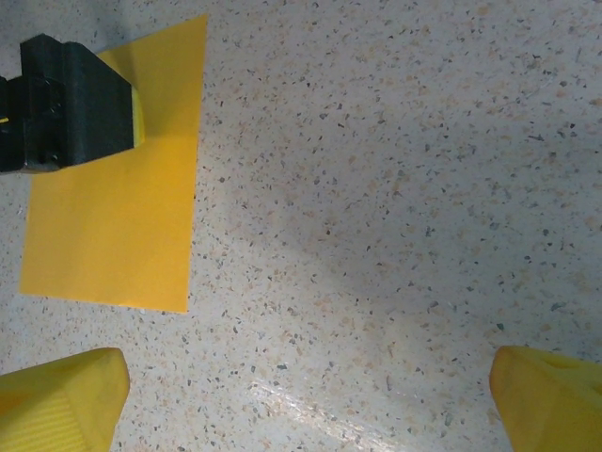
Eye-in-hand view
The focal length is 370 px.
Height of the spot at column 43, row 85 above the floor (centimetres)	8
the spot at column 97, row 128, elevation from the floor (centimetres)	6
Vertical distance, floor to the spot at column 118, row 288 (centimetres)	0
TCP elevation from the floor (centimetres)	8
